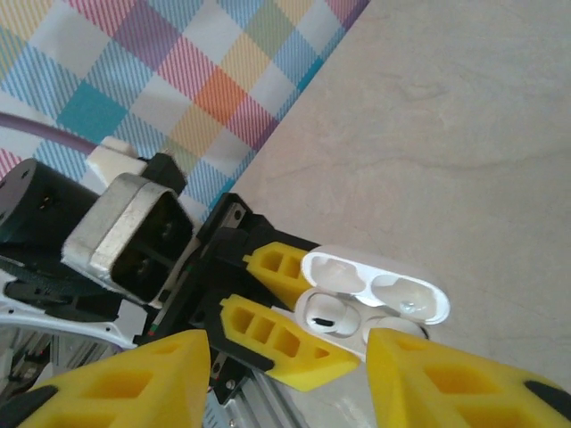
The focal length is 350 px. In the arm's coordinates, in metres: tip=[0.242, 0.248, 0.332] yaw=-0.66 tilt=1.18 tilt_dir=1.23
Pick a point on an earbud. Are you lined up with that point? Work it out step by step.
Earbud: pixel (327, 316)
Where the gripper would land if lowered straight down: (516, 425)
Offset right in the image ~ -0.013 m
Offset up in the image ~ 0.024 m
Image right, in the arm's axes = (cos(yaw), sin(yaw)) = (cos(-0.66), sin(-0.66)) = (0.790, -0.613)
Image up, in the arm's axes = (-sin(yaw), cos(yaw)) = (0.613, 0.790)
Move = offset right * image right + offset up * image up = -0.013 * (0.790, -0.613) + 0.024 * (0.613, 0.790) = (0.004, 0.027) m
Target = tip + move = (0.242, 0.248) + (0.004, 0.027) = (0.246, 0.275) m
Length of the move = sqrt(0.004**2 + 0.027**2) = 0.027 m
Lined up (within 0.02 m)? 0.027 >= 0.02, so no
